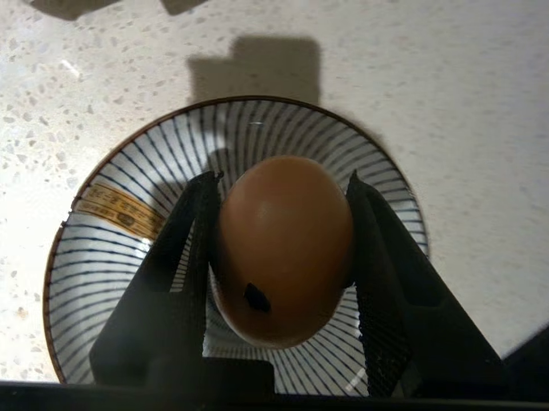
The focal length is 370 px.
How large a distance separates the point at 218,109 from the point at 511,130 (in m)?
0.188

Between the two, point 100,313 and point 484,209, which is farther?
point 484,209

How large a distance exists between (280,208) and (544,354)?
27.0 centimetres

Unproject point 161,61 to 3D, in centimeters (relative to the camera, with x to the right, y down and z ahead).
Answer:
(-5.3, -6.8, 16.9)

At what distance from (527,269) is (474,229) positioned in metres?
0.056

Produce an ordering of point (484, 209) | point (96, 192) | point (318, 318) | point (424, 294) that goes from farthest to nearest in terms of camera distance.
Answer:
1. point (484, 209)
2. point (96, 192)
3. point (318, 318)
4. point (424, 294)

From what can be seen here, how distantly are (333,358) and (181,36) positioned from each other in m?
0.183

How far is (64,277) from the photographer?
151 mm

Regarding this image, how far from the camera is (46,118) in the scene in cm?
15.7

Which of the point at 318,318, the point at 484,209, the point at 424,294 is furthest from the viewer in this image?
the point at 484,209

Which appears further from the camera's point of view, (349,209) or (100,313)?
(100,313)

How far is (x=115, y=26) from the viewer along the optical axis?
0.526ft

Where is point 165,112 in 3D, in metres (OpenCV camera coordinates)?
(-0.052, -0.044, 0.173)

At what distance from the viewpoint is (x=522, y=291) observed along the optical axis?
26.0 centimetres

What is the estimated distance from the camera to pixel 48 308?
14.7 centimetres

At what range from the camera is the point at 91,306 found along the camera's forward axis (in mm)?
162

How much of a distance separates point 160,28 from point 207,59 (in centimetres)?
2.5

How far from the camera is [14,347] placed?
0.553ft

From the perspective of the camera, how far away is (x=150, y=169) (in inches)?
6.16

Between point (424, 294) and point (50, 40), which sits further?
point (50, 40)

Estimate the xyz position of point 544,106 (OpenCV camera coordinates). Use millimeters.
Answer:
(167, -62, 240)

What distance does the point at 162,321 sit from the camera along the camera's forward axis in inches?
2.71

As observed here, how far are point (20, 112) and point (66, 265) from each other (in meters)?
0.071
